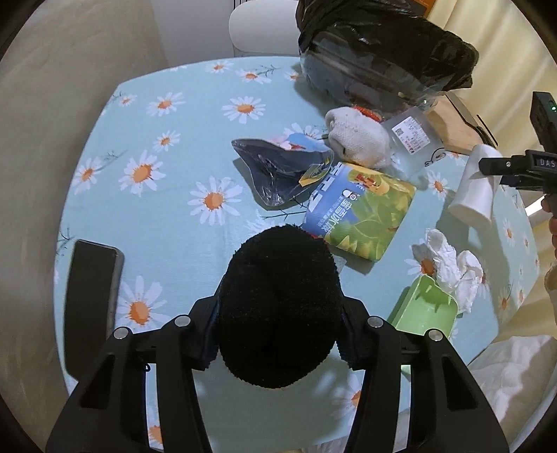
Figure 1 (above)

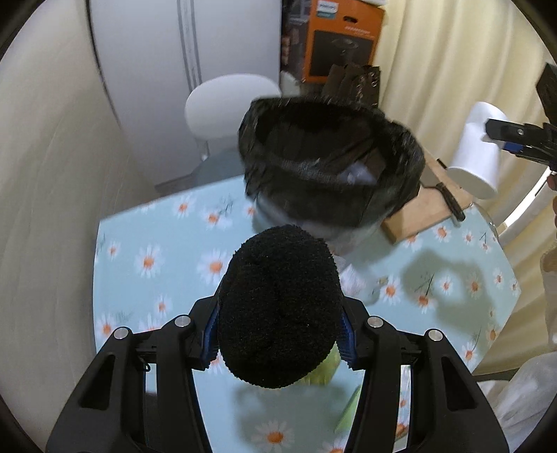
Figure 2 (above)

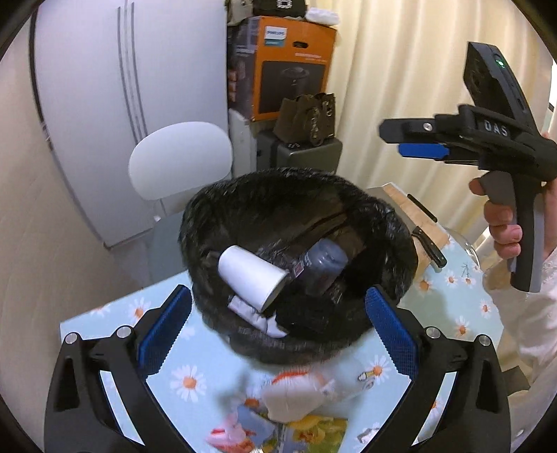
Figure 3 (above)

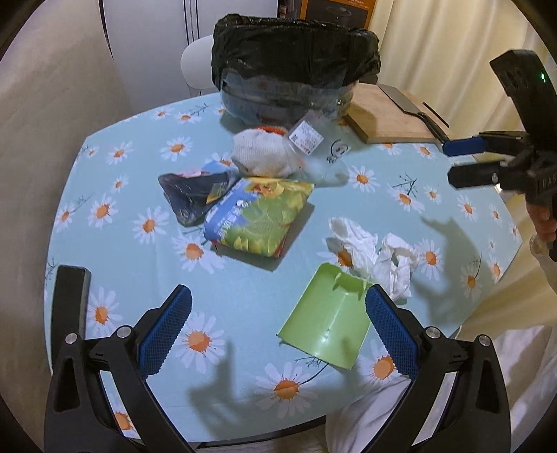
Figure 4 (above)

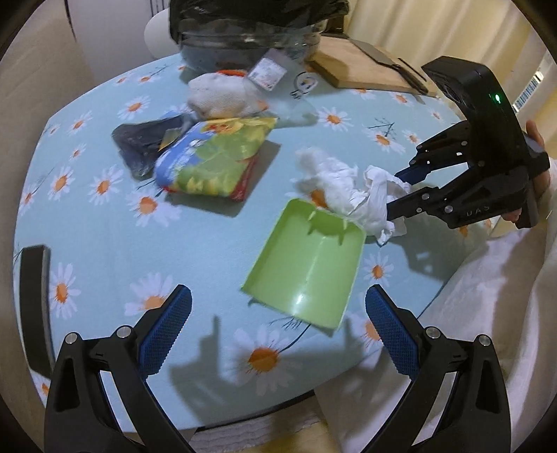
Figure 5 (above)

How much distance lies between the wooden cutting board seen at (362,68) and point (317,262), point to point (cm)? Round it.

41

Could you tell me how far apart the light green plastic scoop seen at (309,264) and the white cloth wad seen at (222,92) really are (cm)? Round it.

20

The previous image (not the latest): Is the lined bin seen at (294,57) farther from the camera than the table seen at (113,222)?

No.

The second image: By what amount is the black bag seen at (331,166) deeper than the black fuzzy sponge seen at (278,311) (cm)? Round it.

35

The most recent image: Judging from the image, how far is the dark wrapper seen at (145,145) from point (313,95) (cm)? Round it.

24

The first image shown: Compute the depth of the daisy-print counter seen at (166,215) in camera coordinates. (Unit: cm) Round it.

20

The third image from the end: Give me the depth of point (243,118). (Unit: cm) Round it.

100

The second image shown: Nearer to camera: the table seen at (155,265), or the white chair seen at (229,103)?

table

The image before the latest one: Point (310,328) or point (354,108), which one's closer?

point (310,328)

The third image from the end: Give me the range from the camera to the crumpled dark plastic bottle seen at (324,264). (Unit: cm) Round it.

32

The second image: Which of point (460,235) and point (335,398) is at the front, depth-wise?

point (335,398)

